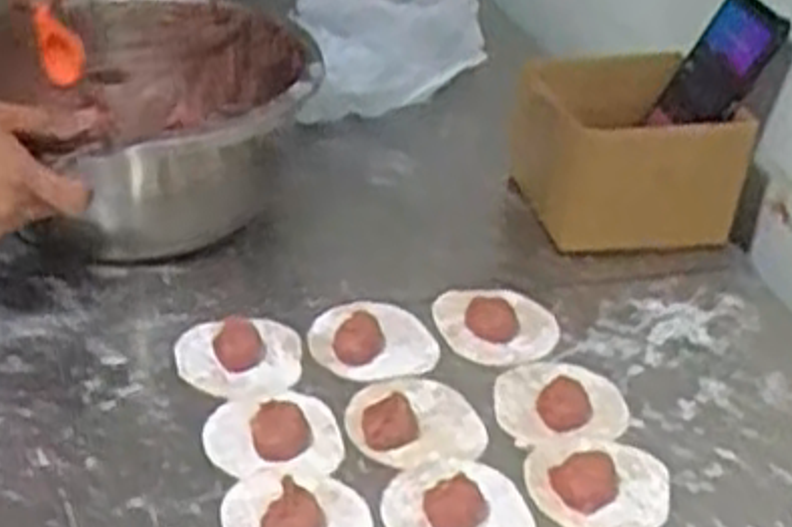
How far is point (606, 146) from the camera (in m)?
0.92
